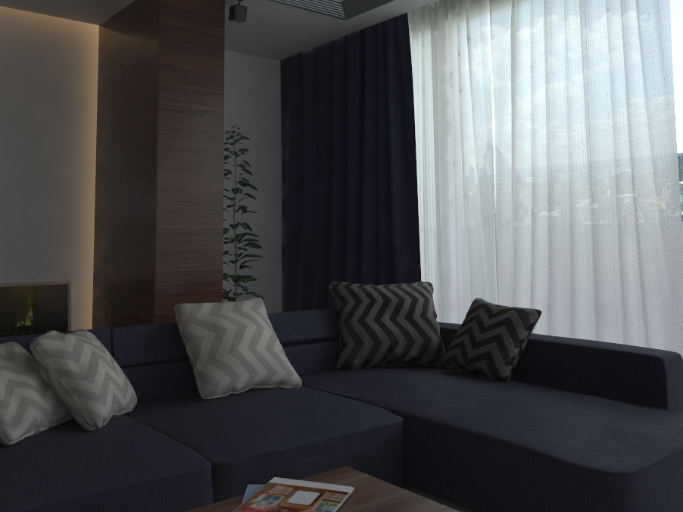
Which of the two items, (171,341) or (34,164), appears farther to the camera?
(34,164)

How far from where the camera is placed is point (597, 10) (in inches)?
142

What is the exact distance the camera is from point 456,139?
4.36 metres

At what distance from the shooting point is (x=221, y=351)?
9.45 ft

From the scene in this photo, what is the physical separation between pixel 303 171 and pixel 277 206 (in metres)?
0.40

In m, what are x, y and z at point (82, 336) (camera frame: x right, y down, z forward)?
(-0.99, 0.31, 2.58)

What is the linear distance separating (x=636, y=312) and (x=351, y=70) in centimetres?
268

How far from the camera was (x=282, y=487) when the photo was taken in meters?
1.75

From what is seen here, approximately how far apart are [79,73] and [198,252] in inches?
70.3

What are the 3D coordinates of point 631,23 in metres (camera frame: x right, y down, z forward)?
(1.51, -1.21, 3.41)

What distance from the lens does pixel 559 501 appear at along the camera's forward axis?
2.18 metres

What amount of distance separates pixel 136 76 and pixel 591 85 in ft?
9.05

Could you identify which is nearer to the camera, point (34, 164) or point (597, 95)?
point (597, 95)

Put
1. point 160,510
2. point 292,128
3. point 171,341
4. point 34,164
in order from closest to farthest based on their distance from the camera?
point 160,510 → point 171,341 → point 34,164 → point 292,128

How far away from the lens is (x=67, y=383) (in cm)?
237

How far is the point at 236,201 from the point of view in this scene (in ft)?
18.1

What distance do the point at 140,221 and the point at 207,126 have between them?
0.72 meters

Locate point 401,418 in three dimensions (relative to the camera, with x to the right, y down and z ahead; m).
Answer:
(0.23, 0.62, 2.66)

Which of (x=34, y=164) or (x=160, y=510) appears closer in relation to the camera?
(x=160, y=510)

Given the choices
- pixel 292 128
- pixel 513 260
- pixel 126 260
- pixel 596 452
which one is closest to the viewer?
pixel 596 452

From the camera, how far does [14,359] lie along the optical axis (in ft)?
7.87

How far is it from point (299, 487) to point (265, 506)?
0.14 metres

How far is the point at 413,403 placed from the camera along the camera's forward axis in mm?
2764
